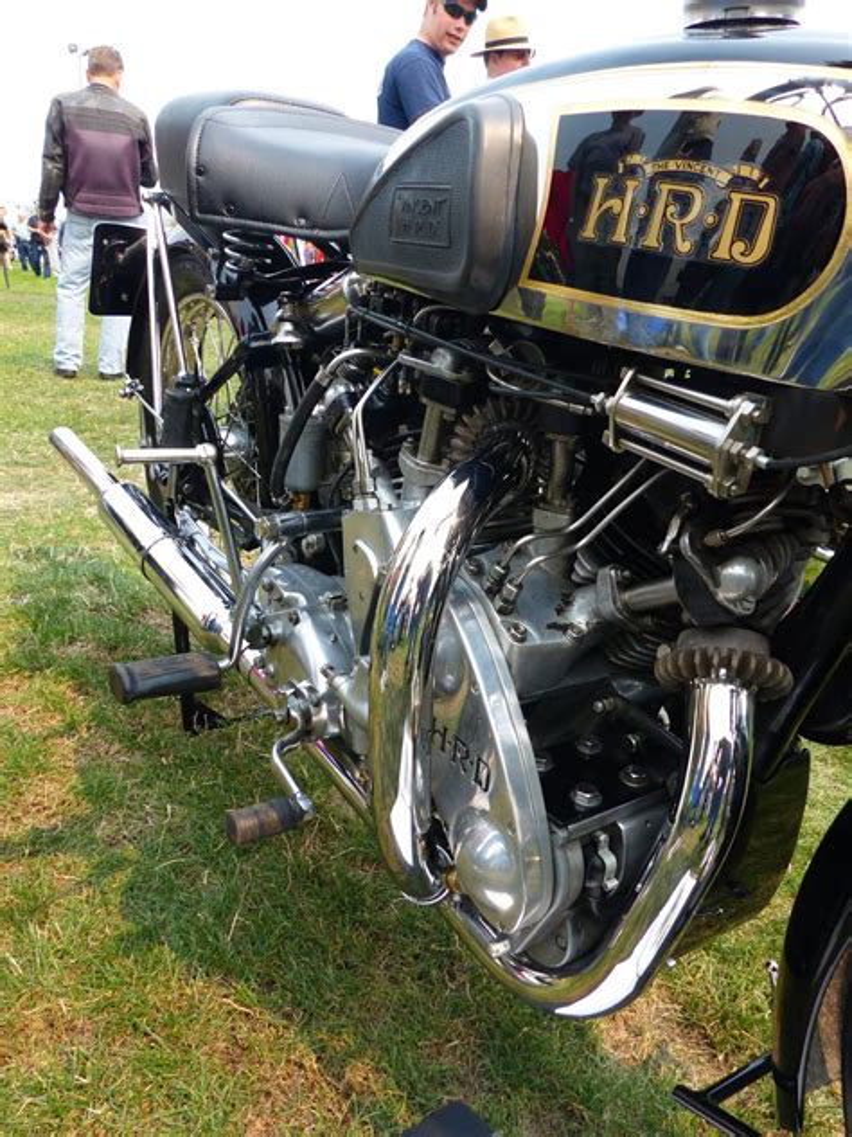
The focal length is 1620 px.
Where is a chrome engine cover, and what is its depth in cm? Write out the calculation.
Location: (486, 772)
Endpoints: (457, 581), (514, 931)
Apparent span = √((514 − 457)² + (931 − 581)²) = 355 px
Physical span ≈ 26.6 cm
Distance = focal length × physical span ÷ apparent span = 1620 × 26.6 ÷ 355 = 121.4 cm
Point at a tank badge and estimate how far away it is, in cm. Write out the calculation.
Location: (689, 213)
Endpoints: (541, 220), (847, 202)
Apparent span = √((847 − 541)² + (220 − 202)²) = 307 px
Physical span ≈ 19.1 cm
Distance = focal length × physical span ÷ apparent span = 1620 × 19.1 ÷ 307 = 100.8 cm
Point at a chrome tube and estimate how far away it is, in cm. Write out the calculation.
Location: (417, 643)
Endpoints: (403, 891), (493, 434)
Apparent span = √((493 − 403)² + (891 − 434)²) = 466 px
Physical span ≈ 34.8 cm
Distance = focal length × physical span ÷ apparent span = 1620 × 34.8 ÷ 466 = 121.0 cm
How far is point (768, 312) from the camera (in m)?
0.99
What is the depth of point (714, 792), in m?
1.07
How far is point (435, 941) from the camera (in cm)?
158.1
